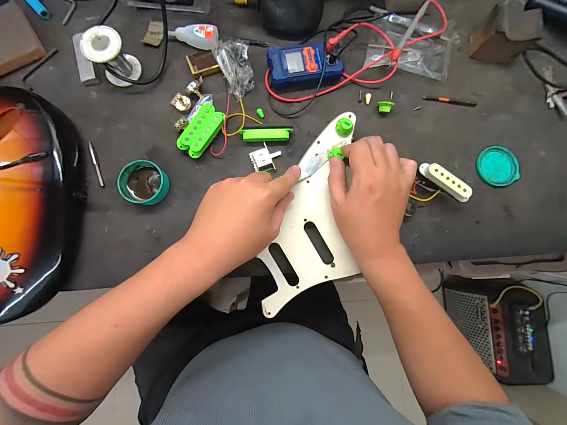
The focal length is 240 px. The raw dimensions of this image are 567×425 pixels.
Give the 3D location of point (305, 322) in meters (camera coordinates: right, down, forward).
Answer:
(0.050, 0.252, 0.556)

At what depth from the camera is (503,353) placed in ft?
2.830

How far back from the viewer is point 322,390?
0.280m

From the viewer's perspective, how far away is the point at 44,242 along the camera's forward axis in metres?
0.315

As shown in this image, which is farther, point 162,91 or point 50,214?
point 162,91

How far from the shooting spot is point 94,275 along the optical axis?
13.69 inches

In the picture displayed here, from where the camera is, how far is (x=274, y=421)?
24.7cm

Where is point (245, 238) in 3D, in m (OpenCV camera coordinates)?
(-0.041, 0.027, 0.260)

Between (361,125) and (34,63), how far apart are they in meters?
0.529

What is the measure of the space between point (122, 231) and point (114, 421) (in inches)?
17.22

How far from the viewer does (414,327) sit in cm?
31.0

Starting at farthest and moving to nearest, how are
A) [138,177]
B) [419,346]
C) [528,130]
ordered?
[528,130], [138,177], [419,346]

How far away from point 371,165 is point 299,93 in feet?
0.622

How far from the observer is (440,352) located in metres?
0.298

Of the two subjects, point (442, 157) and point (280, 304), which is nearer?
point (280, 304)

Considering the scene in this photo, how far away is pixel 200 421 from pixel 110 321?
141mm

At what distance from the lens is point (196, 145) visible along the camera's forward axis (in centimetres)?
35.0

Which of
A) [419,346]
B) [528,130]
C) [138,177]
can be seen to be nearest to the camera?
[419,346]

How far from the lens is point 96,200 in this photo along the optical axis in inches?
14.18

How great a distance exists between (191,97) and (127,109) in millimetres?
103

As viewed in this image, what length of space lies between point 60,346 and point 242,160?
0.293 m

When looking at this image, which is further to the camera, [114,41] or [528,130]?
[528,130]

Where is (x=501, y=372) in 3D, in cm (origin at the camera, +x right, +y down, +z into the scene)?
(78.0, 57.2, 86.9)
